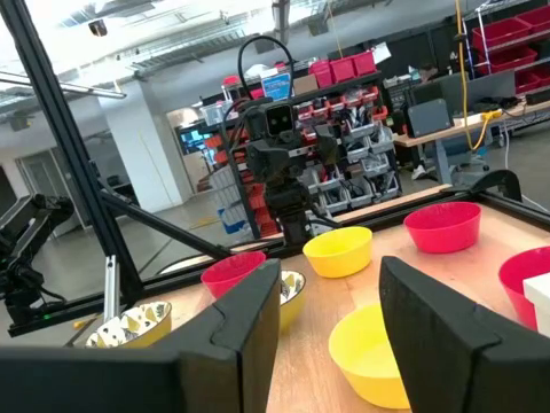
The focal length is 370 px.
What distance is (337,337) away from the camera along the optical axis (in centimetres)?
36.2

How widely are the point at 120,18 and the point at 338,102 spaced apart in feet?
9.917

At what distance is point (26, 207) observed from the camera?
0.874 m

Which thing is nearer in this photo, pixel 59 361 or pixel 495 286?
pixel 59 361

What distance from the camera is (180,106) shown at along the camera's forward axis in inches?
202.41

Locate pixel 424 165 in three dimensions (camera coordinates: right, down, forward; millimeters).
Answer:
(1223, -331, 2955)

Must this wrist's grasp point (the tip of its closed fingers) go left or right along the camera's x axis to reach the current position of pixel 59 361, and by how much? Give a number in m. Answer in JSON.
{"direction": "left", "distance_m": 0.036}

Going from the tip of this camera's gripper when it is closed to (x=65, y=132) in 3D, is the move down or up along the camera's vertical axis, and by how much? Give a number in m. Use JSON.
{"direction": "up", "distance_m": 0.157}

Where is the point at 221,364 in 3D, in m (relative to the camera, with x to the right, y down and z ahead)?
(-0.007, 0.021, 0.049)

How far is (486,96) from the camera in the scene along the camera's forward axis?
2312 mm

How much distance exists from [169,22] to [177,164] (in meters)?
1.816

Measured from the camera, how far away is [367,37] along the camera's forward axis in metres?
4.718

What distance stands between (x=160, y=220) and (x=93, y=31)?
405.1 cm

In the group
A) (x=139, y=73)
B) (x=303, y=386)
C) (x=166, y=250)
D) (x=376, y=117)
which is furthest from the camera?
(x=139, y=73)

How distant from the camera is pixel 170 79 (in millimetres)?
5097

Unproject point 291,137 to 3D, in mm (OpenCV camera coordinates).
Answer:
(27, -107, 571)

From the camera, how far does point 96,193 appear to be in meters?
0.727

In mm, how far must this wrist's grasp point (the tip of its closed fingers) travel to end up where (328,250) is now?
543

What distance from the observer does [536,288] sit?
0.189m

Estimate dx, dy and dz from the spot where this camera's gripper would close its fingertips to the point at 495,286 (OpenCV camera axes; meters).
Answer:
(0.251, 0.077, 0.322)

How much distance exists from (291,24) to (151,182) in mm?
2832

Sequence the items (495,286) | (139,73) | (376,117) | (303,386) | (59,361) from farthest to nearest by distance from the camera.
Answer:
1. (139,73)
2. (376,117)
3. (495,286)
4. (303,386)
5. (59,361)

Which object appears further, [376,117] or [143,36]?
[143,36]

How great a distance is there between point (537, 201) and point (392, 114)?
1.331m

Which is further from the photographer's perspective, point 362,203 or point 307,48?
point 307,48

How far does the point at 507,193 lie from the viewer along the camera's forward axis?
2.303 feet

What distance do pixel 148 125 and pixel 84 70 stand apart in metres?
0.994
